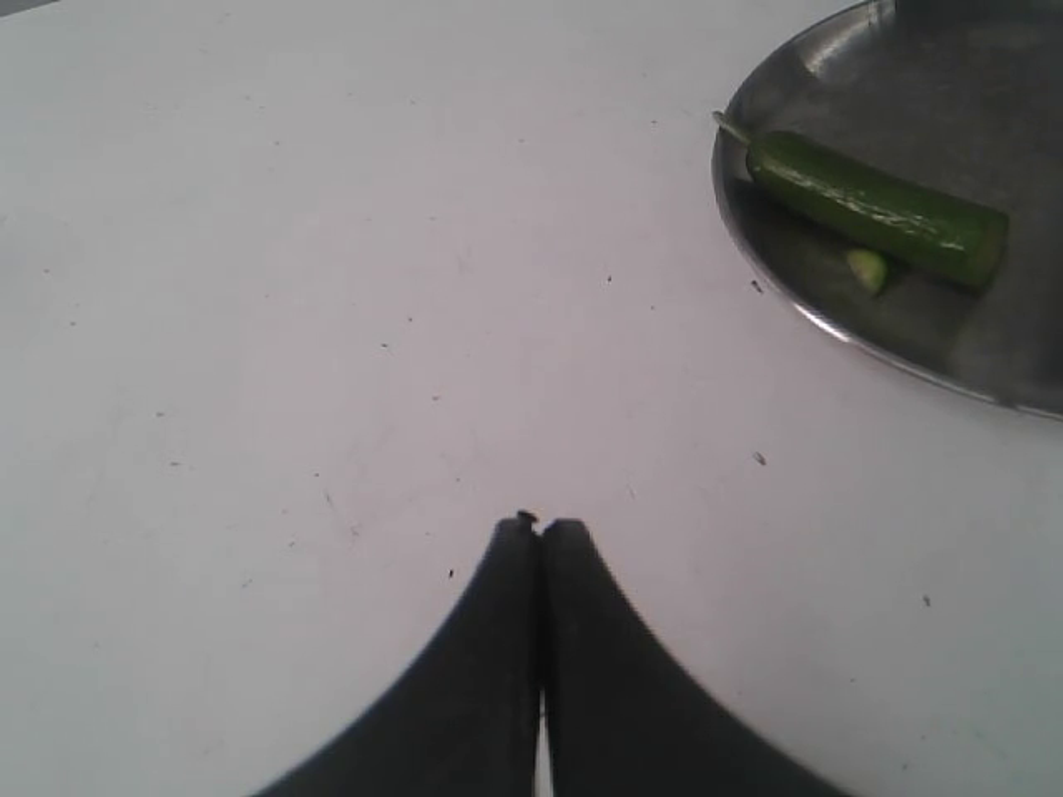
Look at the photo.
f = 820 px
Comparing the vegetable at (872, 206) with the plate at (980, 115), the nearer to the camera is the vegetable.
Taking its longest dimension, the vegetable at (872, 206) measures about 9.5 cm.
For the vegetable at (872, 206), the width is 2.5 cm.
